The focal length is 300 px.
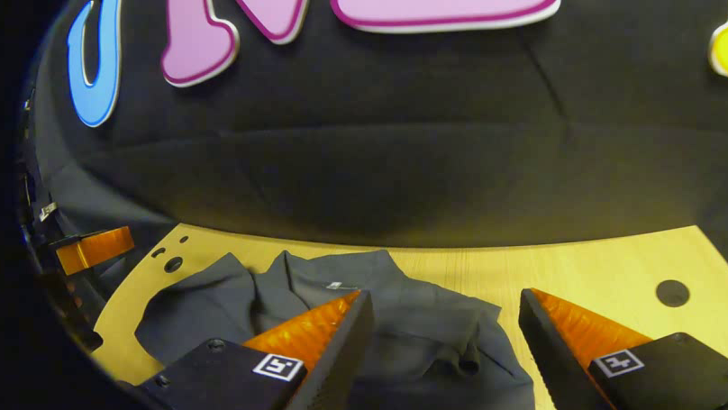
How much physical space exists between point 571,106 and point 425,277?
289 mm

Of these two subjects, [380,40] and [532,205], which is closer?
[380,40]

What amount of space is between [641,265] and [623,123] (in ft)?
0.812

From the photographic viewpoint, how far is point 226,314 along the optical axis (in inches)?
14.34

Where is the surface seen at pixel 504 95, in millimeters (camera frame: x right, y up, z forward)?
(100, 91, 179)

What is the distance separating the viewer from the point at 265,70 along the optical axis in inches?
8.17

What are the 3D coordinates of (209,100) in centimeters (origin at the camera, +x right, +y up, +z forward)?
(-16.5, 10.9, 24.5)

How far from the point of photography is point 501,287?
31.5 cm

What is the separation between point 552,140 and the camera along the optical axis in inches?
7.84

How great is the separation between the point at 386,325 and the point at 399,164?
0.203 meters

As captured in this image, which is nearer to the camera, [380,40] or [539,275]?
[380,40]

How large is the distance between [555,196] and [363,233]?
249 millimetres

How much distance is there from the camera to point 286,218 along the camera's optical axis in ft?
1.326

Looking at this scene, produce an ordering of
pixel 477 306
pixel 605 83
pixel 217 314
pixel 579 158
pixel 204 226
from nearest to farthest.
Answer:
1. pixel 605 83
2. pixel 579 158
3. pixel 477 306
4. pixel 217 314
5. pixel 204 226

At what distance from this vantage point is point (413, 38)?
162 mm

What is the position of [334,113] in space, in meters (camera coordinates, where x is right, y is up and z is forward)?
(-0.027, 0.084, 0.230)

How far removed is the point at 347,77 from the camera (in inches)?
7.82

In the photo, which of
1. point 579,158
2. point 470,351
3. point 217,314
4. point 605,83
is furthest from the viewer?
point 217,314

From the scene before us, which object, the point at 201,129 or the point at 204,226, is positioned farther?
the point at 204,226

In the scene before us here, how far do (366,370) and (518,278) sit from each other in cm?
22.3

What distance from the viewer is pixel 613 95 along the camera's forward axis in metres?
0.146

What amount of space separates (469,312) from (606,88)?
0.905ft

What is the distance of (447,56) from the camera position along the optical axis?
0.167 meters
